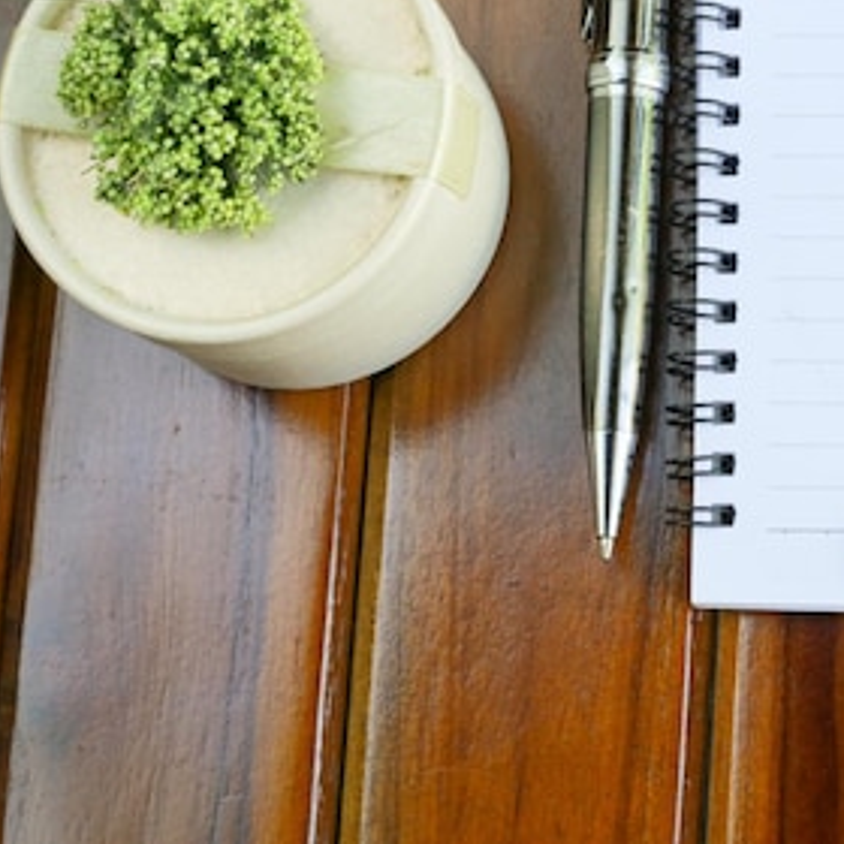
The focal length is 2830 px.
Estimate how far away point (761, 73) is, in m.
0.48
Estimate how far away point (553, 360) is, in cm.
47.7
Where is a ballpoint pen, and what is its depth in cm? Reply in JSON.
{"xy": [625, 116], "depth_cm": 47.3}
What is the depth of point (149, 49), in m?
0.41
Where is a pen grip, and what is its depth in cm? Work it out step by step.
Pixel: (619, 239)
Edges: (613, 426), (631, 64)
Size in pixels = sqrt((631 - 613)^2 + (426 - 64)^2) = 362 px
Physical size: about 6.0 cm
Depth = focal length * physical size / size in pixels = 2830 * 6.0 / 362 = 46.9 cm
